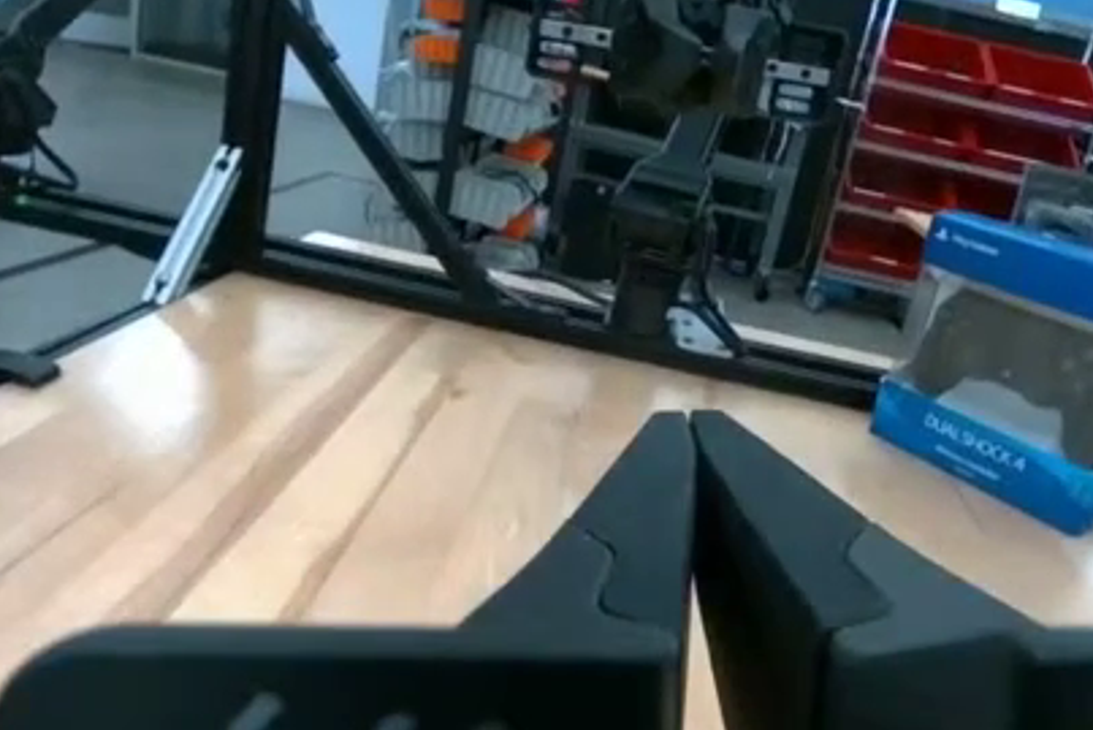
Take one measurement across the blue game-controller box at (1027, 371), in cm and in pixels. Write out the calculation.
True span ~ 18.4 cm
Edge pixels: (988, 489), (1070, 244)
Span in the image = sqrt((1070 - 988)**2 + (489 - 244)**2) = 258 px
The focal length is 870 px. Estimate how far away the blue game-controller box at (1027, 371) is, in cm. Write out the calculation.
Distance from the camera = focal length * true span / span in the image = 870 * 18.4 / 258 = 62.0 cm
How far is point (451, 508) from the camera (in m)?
0.468
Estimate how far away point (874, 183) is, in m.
4.324
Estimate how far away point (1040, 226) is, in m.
2.624
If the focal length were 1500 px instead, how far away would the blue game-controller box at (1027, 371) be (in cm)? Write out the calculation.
Distance from the camera = focal length * true span / span in the image = 1500 * 18.4 / 258 = 107.0 cm
